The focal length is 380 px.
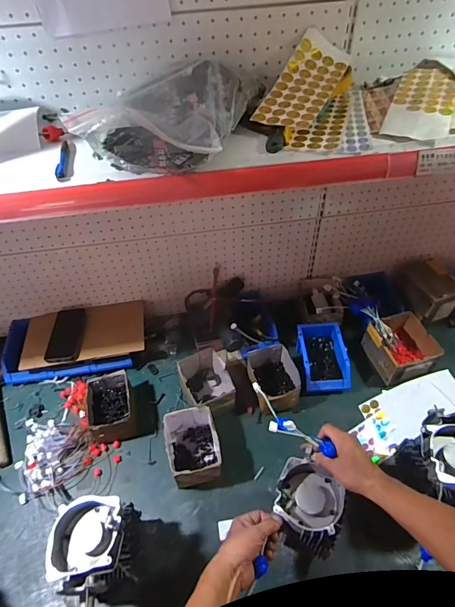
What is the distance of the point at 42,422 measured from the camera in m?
0.98

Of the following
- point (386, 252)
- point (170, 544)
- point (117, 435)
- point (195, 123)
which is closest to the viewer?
point (195, 123)

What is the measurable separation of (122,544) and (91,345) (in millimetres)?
512

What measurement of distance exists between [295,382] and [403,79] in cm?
69.3

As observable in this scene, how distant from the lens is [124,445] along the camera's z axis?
93.6 cm

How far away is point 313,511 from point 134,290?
2.413 feet

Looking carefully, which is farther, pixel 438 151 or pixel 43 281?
pixel 43 281

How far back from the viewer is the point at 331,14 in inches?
26.71

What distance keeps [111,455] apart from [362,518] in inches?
23.07

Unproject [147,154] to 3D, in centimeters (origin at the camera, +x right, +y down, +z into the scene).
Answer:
(-11.4, -21.4, 54.8)

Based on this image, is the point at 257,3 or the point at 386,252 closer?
the point at 257,3

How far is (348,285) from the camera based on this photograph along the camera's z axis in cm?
116.9

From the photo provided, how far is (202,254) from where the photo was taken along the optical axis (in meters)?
1.04

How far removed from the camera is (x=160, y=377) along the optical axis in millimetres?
1066

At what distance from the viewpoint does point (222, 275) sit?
3.645 feet

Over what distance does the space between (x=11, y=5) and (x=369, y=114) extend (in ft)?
2.01

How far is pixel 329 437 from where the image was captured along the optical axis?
68.0cm

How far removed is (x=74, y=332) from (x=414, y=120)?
0.93m

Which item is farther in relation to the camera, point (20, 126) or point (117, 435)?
point (117, 435)

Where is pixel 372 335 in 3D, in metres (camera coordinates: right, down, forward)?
(0.391, 0.087, 1.031)

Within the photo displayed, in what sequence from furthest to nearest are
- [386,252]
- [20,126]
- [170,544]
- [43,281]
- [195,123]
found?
1. [386,252]
2. [43,281]
3. [170,544]
4. [20,126]
5. [195,123]

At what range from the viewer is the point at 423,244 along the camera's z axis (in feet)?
3.74

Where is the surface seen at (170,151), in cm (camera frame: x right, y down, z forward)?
(-8.0, -21.3, 53.8)
